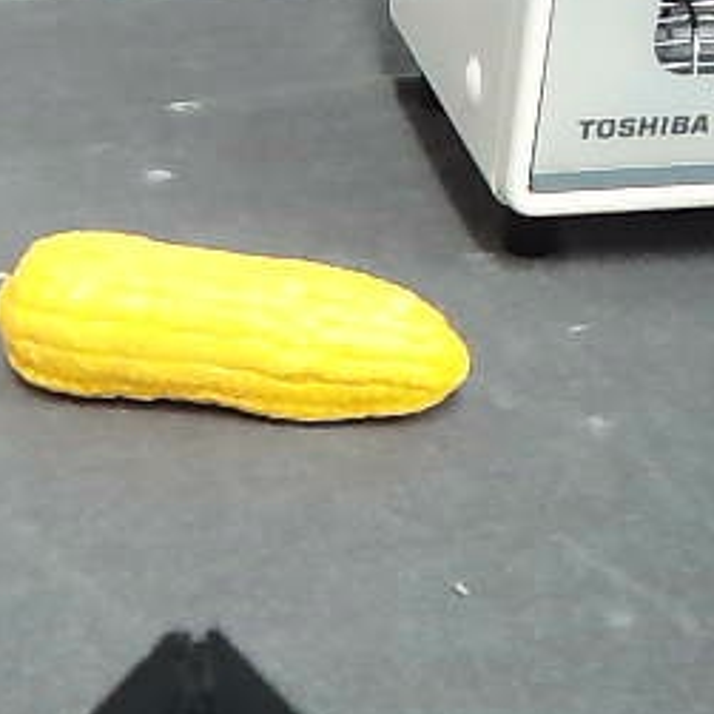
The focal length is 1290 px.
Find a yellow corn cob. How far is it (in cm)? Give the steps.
Location: (103, 314)
Opposite edges: (224, 406), (241, 253)
Span in the image = sqrt((241 - 224)**2 + (406 - 253)**2) = 154 px
Actual span ~ 4.4 cm
Distance from the camera = focal length * actual span / span in the image = 1290 * 4.4 / 154 = 36.9 cm
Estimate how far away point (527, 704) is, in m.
0.28
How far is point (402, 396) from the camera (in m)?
0.35
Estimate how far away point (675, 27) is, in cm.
38.2
